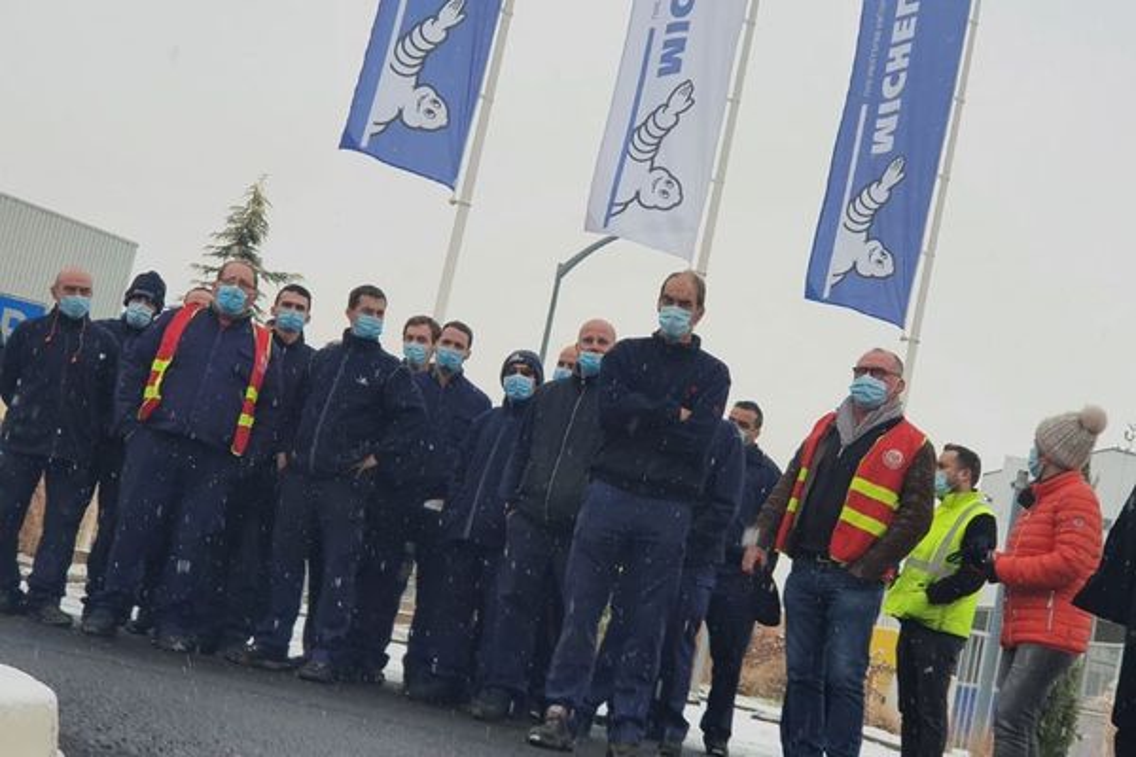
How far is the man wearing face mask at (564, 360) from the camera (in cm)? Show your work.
Endpoints: (573, 344), (559, 380)
Physical span ~ 20.9 cm
Span in pixels = sqrt((573 - 559)**2 + (380 - 344)**2) = 39 px
Focal length ~ 1680 px
Depth = focal length * physical span / span in pixels = 1680 * 20.9 / 39 = 900.3 cm
